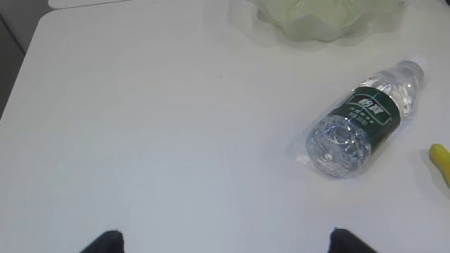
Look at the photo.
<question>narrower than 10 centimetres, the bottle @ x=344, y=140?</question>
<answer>yes</answer>
